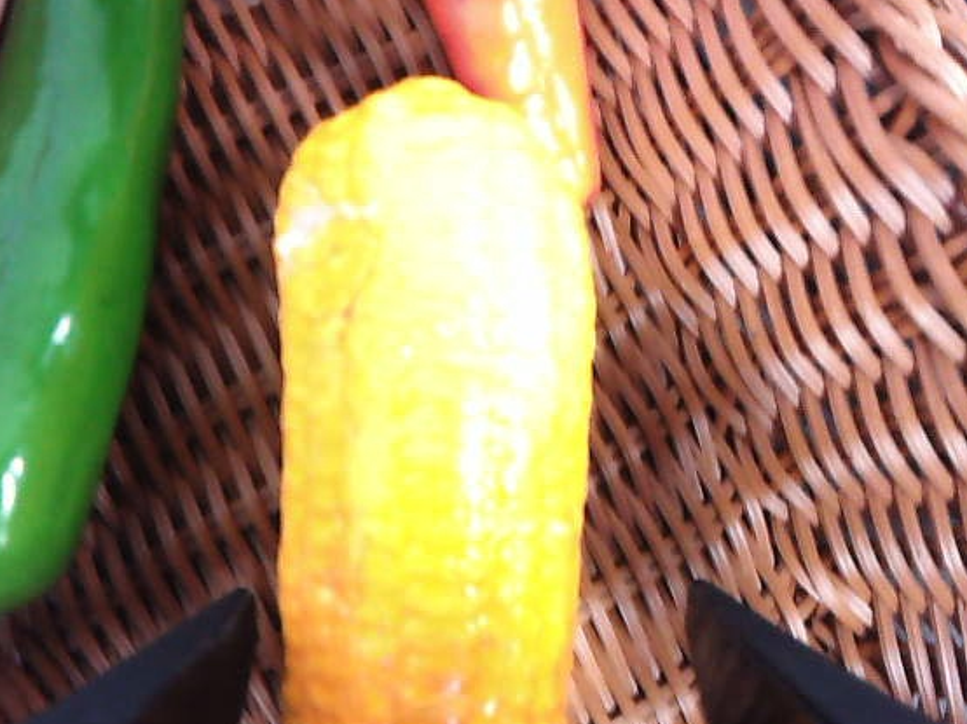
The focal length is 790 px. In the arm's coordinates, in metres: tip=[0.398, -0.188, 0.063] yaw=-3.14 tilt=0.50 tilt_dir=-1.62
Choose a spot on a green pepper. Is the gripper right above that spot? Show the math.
Green pepper: pixel (23, 346)
Where the gripper would land: (480, 606)
Gap right in the picture ≈ -0.068 m
Gap up in the picture ≈ 0.040 m
Picture right, in the arm's axes = (cos(yaw), sin(yaw)) = (cos(-3.14), sin(-3.14)) = (-1.000, -0.002)
Picture up, in the arm's axes = (-sin(yaw), cos(yaw)) = (0.002, -1.000)
Move = gap right · picture right + gap up · picture up = -0.068 · (-1.000, -0.002) + 0.040 · (0.002, -1.000) = (0.068, -0.040) m
Target = tip + move = (0.398, -0.188) + (0.068, -0.040) = (0.466, -0.228) m
Distance to move = √(0.068² + (-0.040)²) = 0.079 m
Lined up (within 0.02 m)? 0.079 ≥ 0.02, so no
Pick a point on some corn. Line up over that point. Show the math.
Corn: pixel (435, 470)
Where the gripper would land: (480, 606)
Gap right in the picture ≈ -0.007 m
Gap up in the picture ≈ 0.020 m
Picture right, in the arm's axes = (cos(yaw), sin(yaw)) = (cos(-3.14), sin(-3.14)) = (-1.000, -0.002)
Picture up, in the arm's axes = (-sin(yaw), cos(yaw)) = (0.002, -1.000)
Move = gap right · picture right + gap up · picture up = -0.007 · (-1.000, -0.002) + 0.020 · (0.002, -1.000) = (0.007, -0.020) m
Target = tip + move = (0.398, -0.188) + (0.007, -0.020) = (0.405, -0.208) m
Distance to move = √(0.007² + (-0.020)²) = 0.021 m
Lined up already (within 0.02 m)? 0.021 ≥ 0.02, so no
